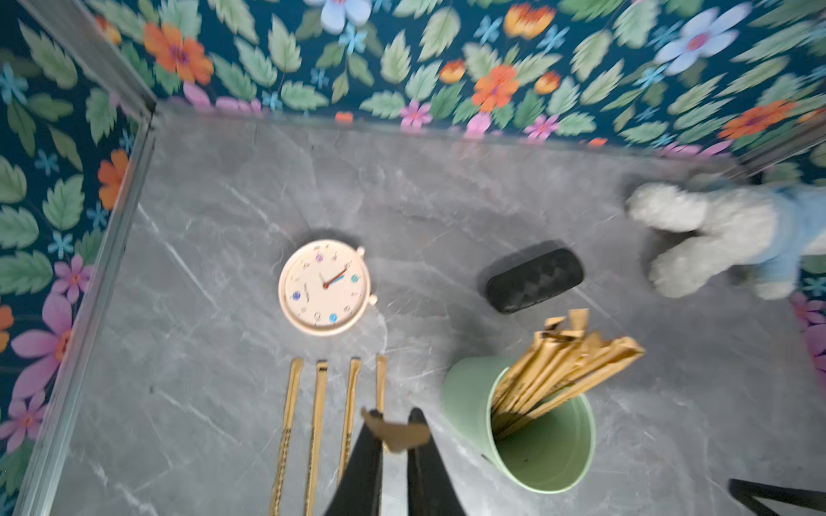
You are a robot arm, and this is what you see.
> With x increasing toward the image's left edge, which of the green cup or the cream round clock has the larger x?
the cream round clock
> If the cream round clock tows the green cup behind it, which way is the pair heading in the image, right or left?
left
